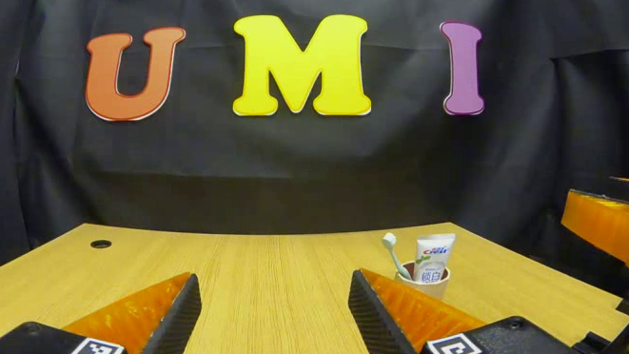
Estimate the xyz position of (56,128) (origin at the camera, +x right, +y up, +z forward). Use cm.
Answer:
(-48.6, 9.5, 41.8)

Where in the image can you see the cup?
(427,278)

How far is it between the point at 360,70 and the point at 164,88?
34.5 cm

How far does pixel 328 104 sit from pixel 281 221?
245 mm

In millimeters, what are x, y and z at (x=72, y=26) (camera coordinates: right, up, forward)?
(-478, 341, 393)

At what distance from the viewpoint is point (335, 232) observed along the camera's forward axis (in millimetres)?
559

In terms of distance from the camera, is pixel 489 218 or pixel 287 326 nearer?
pixel 287 326

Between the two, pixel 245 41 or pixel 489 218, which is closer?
pixel 245 41

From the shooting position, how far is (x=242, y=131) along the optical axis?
0.480 meters

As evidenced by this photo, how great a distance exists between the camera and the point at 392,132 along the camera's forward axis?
536mm

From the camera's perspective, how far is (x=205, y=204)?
1.623 feet

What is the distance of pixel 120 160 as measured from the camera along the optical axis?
45.3 centimetres

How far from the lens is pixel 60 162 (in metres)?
0.437

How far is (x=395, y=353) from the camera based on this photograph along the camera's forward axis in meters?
0.079

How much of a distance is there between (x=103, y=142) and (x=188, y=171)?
178 millimetres

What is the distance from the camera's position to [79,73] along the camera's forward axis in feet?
1.361

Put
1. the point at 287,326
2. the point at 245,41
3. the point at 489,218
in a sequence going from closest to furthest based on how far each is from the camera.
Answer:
the point at 287,326, the point at 245,41, the point at 489,218

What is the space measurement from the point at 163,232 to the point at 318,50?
0.466 metres
